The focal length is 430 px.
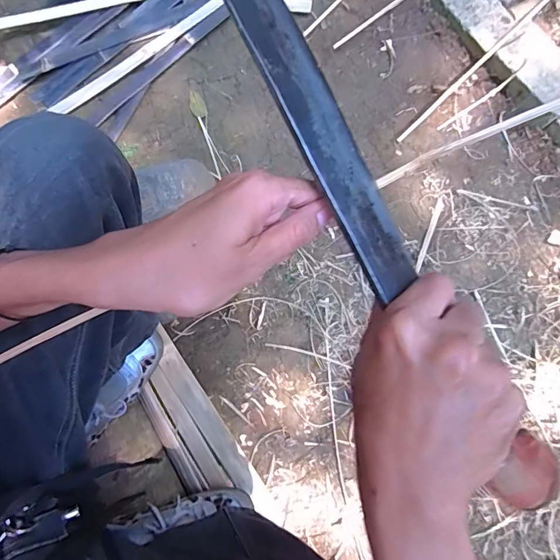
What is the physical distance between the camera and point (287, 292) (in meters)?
0.96

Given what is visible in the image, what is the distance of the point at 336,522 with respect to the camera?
2.987ft

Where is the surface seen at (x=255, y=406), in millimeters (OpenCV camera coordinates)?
(-55, 261, 925)

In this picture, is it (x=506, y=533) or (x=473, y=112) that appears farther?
(x=473, y=112)

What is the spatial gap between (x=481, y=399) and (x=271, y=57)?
0.19 meters

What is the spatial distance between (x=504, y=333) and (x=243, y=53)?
35.01 inches

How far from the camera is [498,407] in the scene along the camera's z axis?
0.21 metres

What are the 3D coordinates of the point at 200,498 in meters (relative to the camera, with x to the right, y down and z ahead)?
(-0.118, 0.315, 0.643)

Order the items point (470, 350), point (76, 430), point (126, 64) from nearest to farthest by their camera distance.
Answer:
point (470, 350) → point (76, 430) → point (126, 64)

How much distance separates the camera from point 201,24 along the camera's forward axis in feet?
3.37

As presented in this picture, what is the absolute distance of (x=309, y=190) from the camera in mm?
237

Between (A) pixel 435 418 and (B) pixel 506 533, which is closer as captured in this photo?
(A) pixel 435 418

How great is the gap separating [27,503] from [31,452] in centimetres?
5.4

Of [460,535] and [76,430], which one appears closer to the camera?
[460,535]

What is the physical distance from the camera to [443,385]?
20.5cm

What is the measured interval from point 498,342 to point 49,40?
1281 mm

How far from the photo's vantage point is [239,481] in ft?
2.28

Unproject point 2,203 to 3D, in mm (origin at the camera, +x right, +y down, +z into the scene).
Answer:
(-192, -53, 282)

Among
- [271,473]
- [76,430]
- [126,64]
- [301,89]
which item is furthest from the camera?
[126,64]

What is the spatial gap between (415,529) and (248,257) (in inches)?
5.93

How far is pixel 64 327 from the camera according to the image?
27.1 cm

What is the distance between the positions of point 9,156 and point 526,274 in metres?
1.06

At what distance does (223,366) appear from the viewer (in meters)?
0.92
